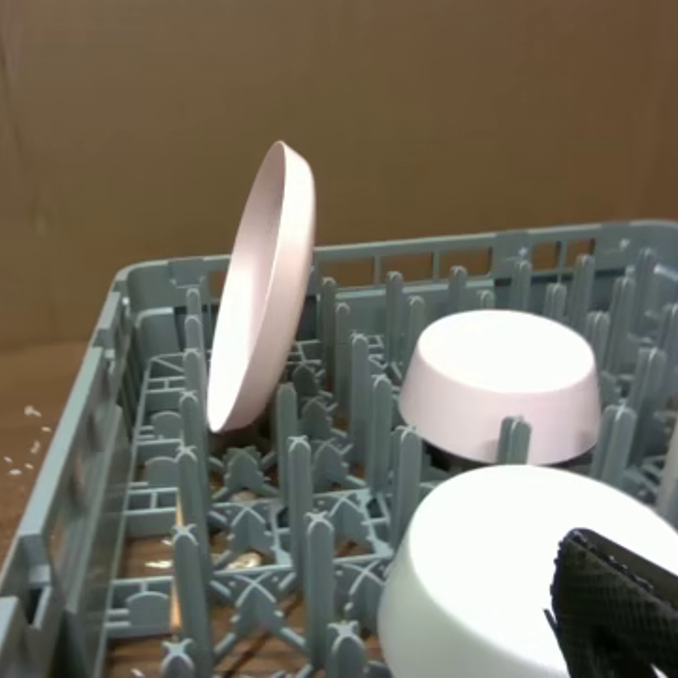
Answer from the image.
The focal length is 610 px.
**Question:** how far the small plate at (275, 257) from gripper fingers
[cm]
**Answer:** ~22cm.

